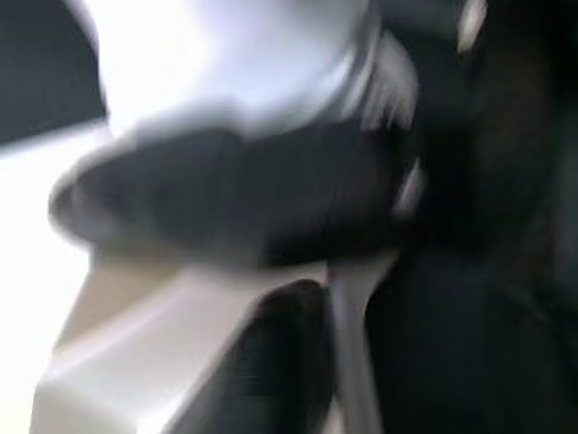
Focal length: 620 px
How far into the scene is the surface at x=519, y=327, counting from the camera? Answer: I'd estimate 69 millimetres.
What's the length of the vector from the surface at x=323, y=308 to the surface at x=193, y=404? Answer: 25 millimetres or so.
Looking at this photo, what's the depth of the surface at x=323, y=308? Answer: Roughly 89 millimetres.
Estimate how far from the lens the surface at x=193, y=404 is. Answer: About 72 millimetres from the camera.
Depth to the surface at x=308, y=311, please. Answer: Approximately 87 millimetres.
